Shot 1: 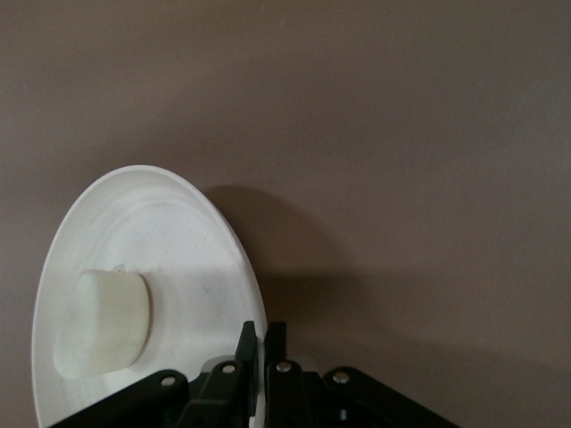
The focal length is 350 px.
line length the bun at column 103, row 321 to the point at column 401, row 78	217 mm
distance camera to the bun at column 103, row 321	195 mm
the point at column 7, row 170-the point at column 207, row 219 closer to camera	the point at column 207, row 219
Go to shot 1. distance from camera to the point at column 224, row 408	90 mm
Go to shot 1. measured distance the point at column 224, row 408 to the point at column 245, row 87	197 mm
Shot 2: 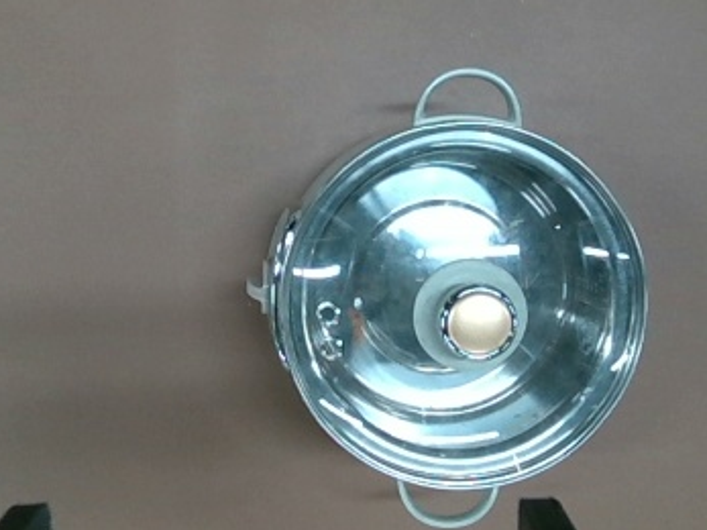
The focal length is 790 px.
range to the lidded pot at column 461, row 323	470 mm
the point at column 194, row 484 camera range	653 mm
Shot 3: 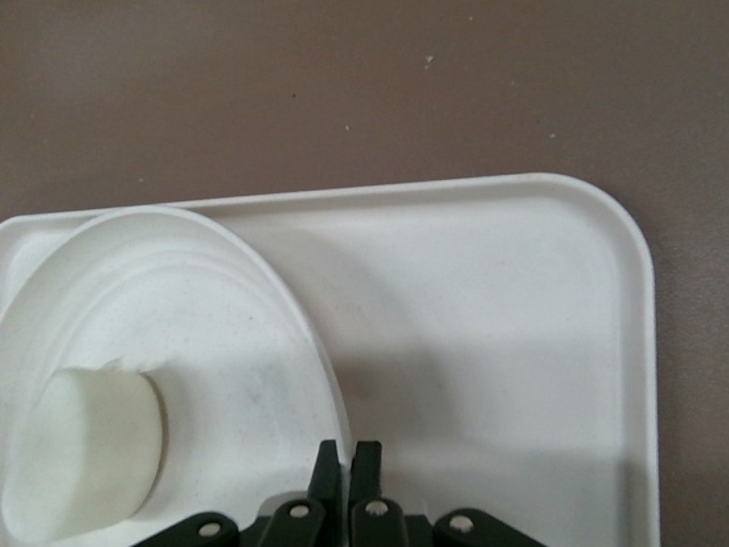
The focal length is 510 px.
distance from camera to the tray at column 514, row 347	161 mm
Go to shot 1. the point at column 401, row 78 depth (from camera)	189 mm
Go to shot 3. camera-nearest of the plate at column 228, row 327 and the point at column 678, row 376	the point at column 678, row 376
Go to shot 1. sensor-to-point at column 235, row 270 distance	193 mm
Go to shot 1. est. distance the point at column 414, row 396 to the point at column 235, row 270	117 mm
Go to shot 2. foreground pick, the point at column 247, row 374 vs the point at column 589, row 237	the point at column 589, row 237
